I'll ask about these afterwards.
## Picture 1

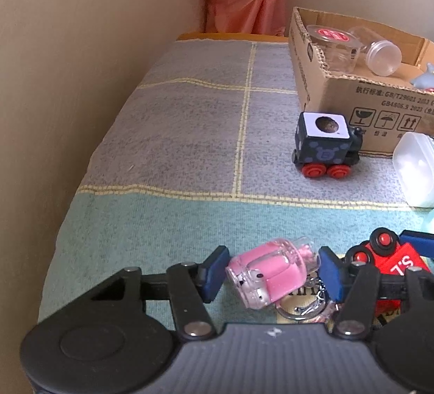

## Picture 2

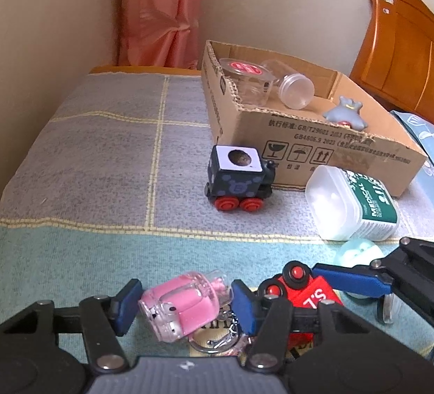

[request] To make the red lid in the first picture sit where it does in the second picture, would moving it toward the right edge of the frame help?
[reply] No
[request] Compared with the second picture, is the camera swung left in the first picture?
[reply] Yes
